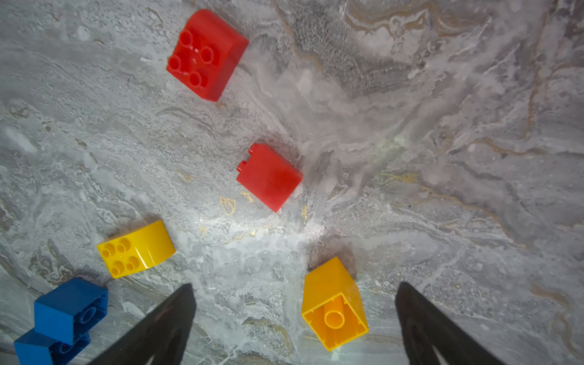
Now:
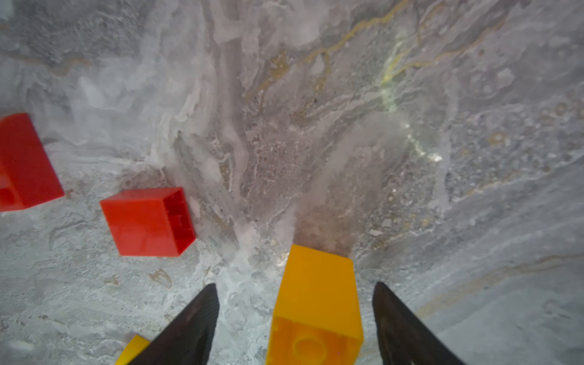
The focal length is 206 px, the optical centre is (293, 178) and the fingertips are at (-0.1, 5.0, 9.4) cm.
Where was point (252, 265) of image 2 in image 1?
[298, 246]
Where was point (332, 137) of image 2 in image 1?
[400, 227]
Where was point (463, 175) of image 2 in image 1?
[434, 290]
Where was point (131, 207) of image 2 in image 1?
[274, 162]
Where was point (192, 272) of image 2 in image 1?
[254, 219]
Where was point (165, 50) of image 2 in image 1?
[367, 113]
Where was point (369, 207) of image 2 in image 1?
[386, 270]
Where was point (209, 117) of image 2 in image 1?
[355, 162]
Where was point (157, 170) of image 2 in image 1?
[298, 153]
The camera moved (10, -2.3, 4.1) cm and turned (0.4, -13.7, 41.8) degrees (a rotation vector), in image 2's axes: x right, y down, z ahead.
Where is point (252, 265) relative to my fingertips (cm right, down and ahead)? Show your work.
Same point in image 1: (298, 246)
Lens distortion: small
With the camera's turn undone = (298, 246) rotated by (-0.4, 13.7, -41.8) degrees = (393, 212)
Parallax in x = 393 - 252 = 141 px
Pixels from centre = 393 - 293 = 100 px
Depth = (focal length * move right - pixels from centre * move ahead) / parallax = (206 * 10 - 100 * 4.1) / 141 = (2060 - 410) / 141 = 1650 / 141 = 11.7 cm
Right of the camera ≈ -2.3 cm
Down from the camera ≈ 4.6 cm
Offset = (right, down, depth) - fingertips = (-2.3, 4.6, 11.7) - (-0.1, 5.0, 9.4) = (-2.2, -0.4, 2.3) cm
Would the fingertips close on that exact spot? no
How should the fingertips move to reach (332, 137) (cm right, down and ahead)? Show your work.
Same point in image 1: (400, 227)
Lens distortion: small
With the camera's turn undone = (400, 227) rotated by (-0.4, 13.7, -41.8) degrees = (477, 119)
Parallax in x = 477 - 332 = 145 px
Pixels from centre = 477 - 293 = 184 px
Depth = (focal length * move right - pixels from centre * move ahead) / parallax = (206 * 10 - 184 * 4.1) / 145 = (2060 - 754.4) / 145 = 1305.6 / 145 = 9.0 cm
Right of the camera = (x - centre x) * depth / focal length = (332 - 293) * 9.0 / 206 = 1.7 cm
Down from the camera = (y - centre y) * depth / focal length = (137 - 178) * 9.0 / 206 = -1.8 cm
Offset = (right, down, depth) - fingertips = (1.7, -1.8, 9.0) - (-0.1, 5.0, 9.4) = (1.8, -6.8, -0.4) cm
Would the fingertips close on that exact spot? no
